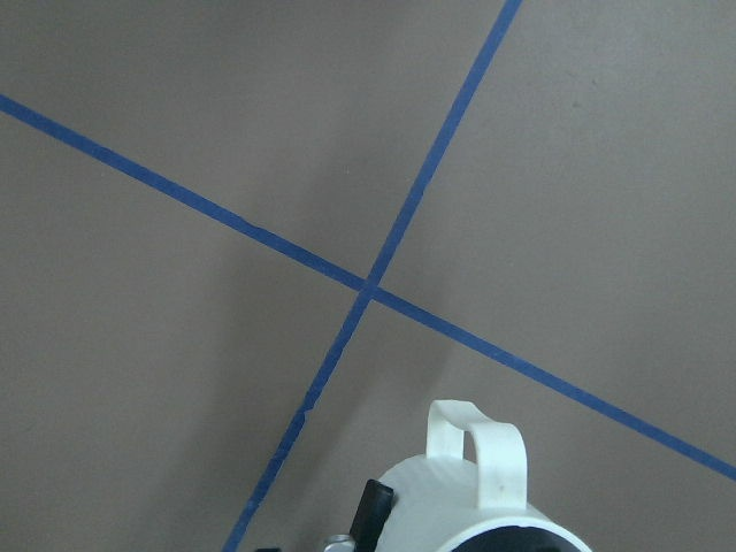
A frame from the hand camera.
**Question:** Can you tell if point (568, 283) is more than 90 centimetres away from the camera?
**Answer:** no

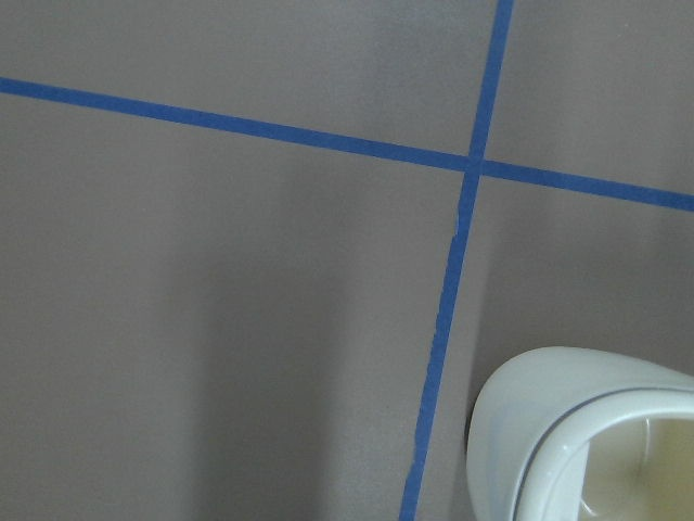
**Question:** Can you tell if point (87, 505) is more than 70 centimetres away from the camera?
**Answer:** no

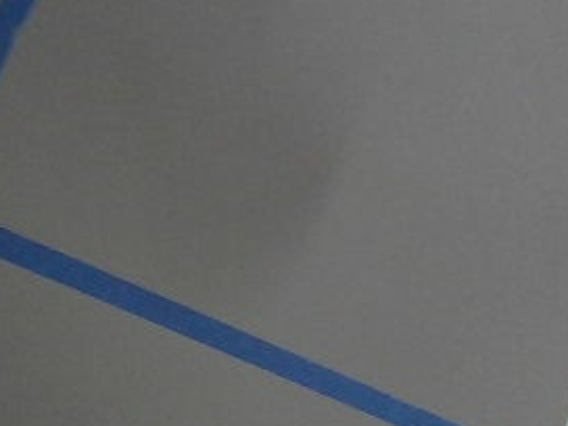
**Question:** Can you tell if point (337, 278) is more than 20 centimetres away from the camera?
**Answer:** yes

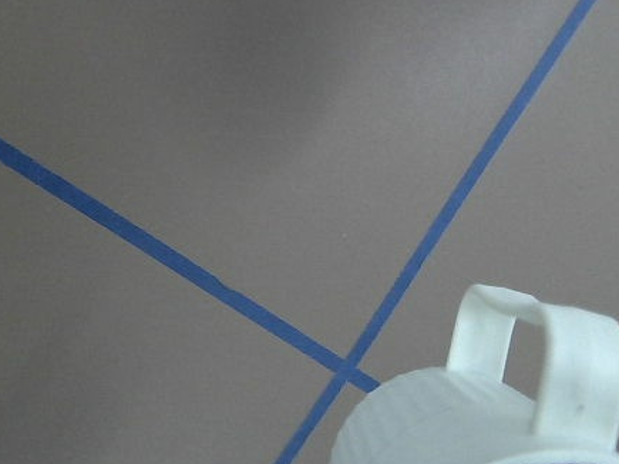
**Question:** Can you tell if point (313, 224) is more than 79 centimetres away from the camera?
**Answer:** no

